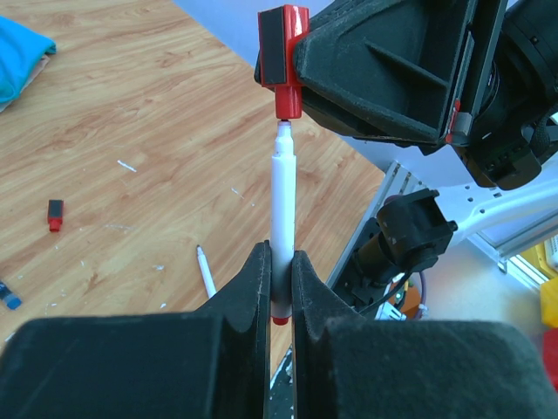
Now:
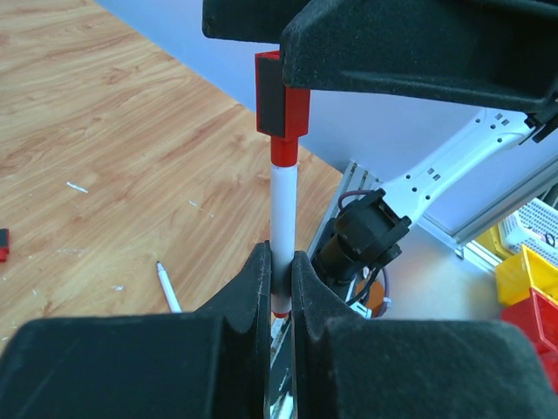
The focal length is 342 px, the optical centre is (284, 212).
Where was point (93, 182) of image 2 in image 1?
[142, 162]
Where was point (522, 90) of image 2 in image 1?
moved
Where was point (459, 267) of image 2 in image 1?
[501, 281]
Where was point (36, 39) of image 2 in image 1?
[98, 21]
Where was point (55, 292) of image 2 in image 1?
[101, 266]
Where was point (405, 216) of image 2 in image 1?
[452, 221]
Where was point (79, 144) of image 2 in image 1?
[131, 124]
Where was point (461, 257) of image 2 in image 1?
[504, 270]
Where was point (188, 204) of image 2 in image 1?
[230, 191]
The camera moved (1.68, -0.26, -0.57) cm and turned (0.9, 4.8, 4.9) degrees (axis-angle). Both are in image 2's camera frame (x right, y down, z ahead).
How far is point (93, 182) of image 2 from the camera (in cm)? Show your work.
Same point in image 1: (142, 162)
Lens distortion: small
With the camera's turn undone = (142, 162) rotated by (-0.9, -4.8, -4.9) degrees = (104, 180)
Shift in x = 104 - 93 = 11 px
Pixels from centre = 104 - 284 = -180 px
Depth = (focal length × move right - pixels from centre × move ahead) / shift = (342 × 1.68 - (-180) × (-0.57)) / 11 = (574.56 - 102.6) / 11 = 471.96 / 11 = 42.9 cm
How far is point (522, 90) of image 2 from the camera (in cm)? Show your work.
Same point in image 1: it moved, so can't triangulate
Depth ≈ 9.7 cm
